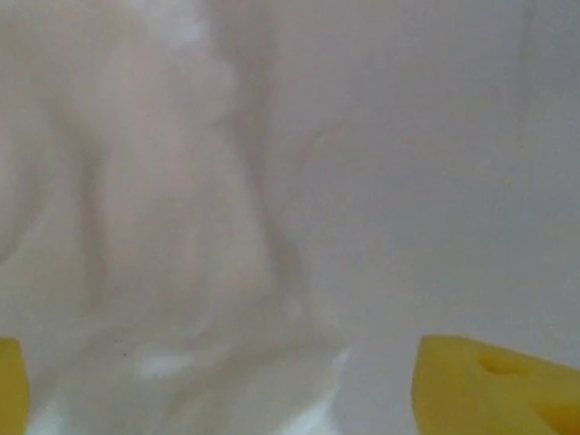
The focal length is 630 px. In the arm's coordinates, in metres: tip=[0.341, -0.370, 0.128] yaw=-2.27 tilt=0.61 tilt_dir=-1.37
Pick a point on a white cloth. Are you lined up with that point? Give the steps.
White cloth: at (19, 154)
Spot straight below the gripper: (83, 260)
Gap right in the image ≈ -0.019 m
Gap up in the image ≈ 0.031 m
Image right, in the arm's axes = (cos(yaw), sin(yaw)) = (cos(-2.27), sin(-2.27)) = (-0.644, -0.765)
Image up, in the arm's axes = (-sin(yaw), cos(yaw)) = (0.765, -0.644)
Move = gap right × image right + gap up × image up = -0.019 × (-0.644, -0.765) + 0.031 × (0.765, -0.644) = (0.036, -0.005) m
New position = tip + move = (0.341, -0.370) + (0.036, -0.005) = (0.377, -0.375) m
Distance to move = √(0.036² + (-0.005)²) = 0.036 m
Lined up (within 0.02 m)? 0.036 ≥ 0.02, so no
